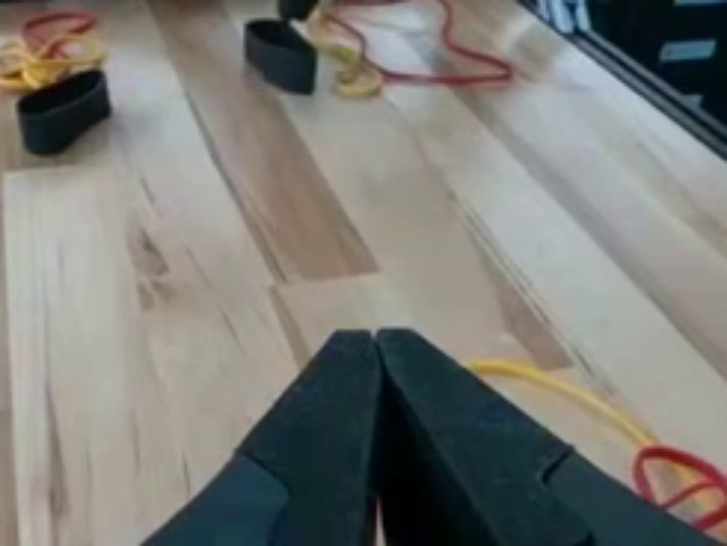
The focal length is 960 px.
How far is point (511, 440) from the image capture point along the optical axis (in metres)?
0.078

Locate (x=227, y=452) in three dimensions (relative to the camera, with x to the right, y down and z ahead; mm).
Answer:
(-39, 51, 276)

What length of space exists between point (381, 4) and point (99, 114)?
21.8cm

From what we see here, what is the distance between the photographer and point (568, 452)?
77 mm

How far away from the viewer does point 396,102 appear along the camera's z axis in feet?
1.542

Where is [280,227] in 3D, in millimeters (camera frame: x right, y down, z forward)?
(-33, -18, 373)

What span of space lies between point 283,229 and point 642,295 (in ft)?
0.441

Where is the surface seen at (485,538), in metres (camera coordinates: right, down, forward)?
(0.008, 0.018, 0.067)

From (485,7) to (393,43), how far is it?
0.280 ft

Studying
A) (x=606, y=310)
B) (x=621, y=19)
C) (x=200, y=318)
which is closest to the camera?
(x=200, y=318)

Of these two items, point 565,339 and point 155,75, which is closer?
point 565,339

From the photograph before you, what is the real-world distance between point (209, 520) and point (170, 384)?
23.8cm

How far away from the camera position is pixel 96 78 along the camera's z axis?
0.432 m

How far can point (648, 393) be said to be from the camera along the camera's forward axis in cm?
31.1

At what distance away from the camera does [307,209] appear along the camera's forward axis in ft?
1.263

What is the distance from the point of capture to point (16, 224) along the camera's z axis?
36.1 cm

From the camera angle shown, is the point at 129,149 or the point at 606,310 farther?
the point at 129,149

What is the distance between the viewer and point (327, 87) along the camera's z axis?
47.8 centimetres

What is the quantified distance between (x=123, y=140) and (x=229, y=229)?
86 millimetres

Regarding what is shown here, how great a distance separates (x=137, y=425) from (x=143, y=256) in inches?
3.40

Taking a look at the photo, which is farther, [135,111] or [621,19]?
[621,19]

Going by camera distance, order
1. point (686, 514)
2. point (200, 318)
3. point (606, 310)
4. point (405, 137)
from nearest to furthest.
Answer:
point (686, 514) < point (200, 318) < point (606, 310) < point (405, 137)

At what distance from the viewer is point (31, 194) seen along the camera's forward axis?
0.377m
